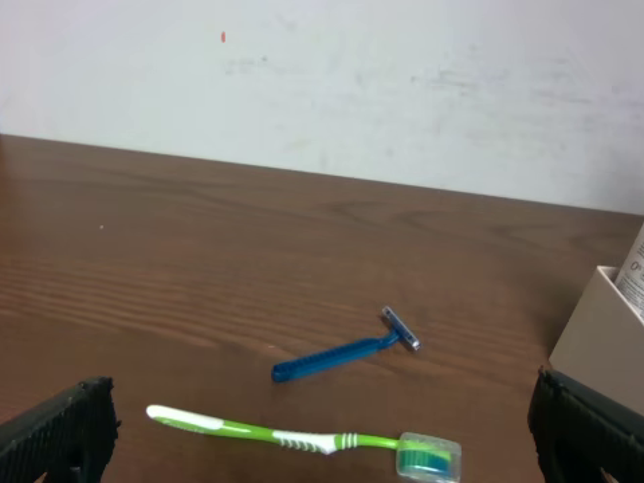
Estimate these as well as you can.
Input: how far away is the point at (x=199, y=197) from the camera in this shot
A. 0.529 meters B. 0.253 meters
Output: A
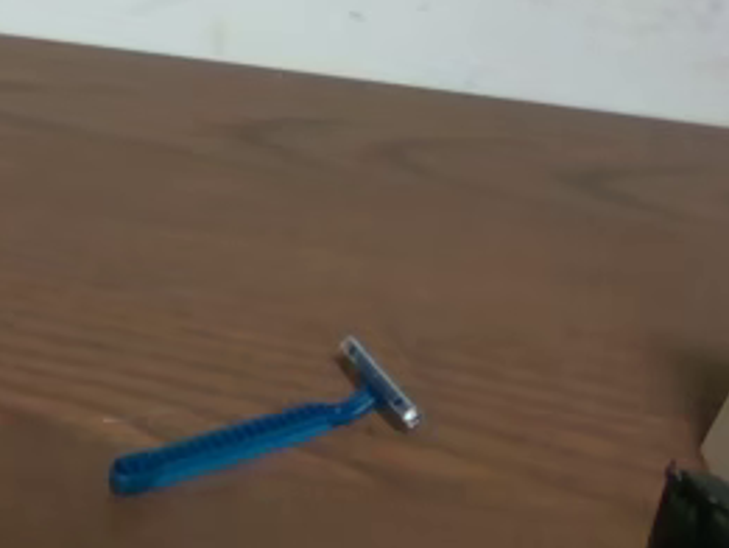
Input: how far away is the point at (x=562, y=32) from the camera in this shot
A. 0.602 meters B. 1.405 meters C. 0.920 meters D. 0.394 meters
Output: A
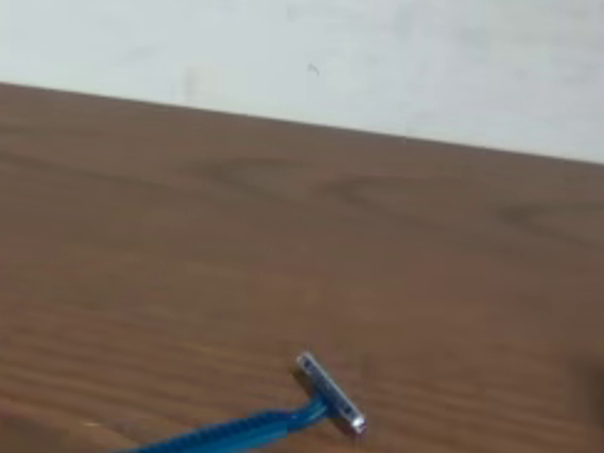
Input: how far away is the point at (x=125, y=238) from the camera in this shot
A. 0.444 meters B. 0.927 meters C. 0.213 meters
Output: A
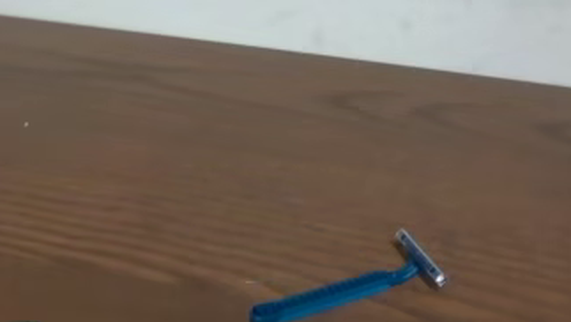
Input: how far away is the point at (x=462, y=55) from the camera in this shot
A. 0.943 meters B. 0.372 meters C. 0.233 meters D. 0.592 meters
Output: D
